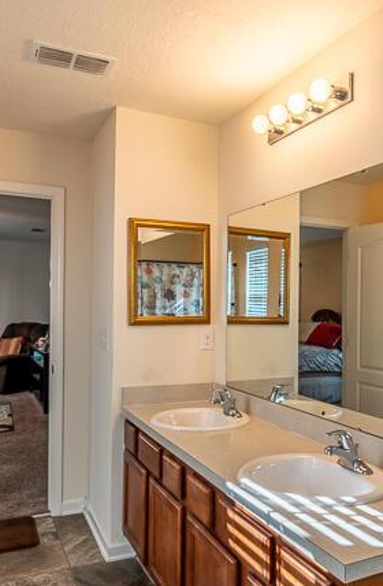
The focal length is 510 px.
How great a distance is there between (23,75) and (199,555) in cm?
227

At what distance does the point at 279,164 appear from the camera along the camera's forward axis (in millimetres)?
2482

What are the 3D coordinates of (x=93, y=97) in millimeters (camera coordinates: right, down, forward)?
(-501, -1010, 2775)

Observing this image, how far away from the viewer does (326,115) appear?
215 cm

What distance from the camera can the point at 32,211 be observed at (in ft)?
19.9

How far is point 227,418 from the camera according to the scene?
100 inches

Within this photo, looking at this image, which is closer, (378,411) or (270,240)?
(378,411)

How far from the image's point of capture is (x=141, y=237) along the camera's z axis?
2.87 m

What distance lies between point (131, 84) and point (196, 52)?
45 cm

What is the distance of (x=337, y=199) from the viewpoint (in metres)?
2.06

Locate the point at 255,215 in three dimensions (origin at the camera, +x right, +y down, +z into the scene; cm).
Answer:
(34, -40, 267)

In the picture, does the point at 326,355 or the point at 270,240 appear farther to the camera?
the point at 270,240

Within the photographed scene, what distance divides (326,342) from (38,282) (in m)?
7.85

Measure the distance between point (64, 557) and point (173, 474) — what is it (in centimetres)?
118

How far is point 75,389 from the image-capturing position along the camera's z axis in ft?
11.1

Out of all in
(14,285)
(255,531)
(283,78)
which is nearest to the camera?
(255,531)

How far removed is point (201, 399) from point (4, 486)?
1929 millimetres

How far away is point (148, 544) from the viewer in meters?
2.35

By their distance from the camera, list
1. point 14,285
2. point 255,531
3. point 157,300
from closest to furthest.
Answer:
point 255,531
point 157,300
point 14,285

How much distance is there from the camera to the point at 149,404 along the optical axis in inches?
110

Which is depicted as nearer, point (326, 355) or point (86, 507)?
point (326, 355)

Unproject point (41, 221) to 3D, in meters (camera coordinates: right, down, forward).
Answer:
(-1.90, -0.90, 6.77)

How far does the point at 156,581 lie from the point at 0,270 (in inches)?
306
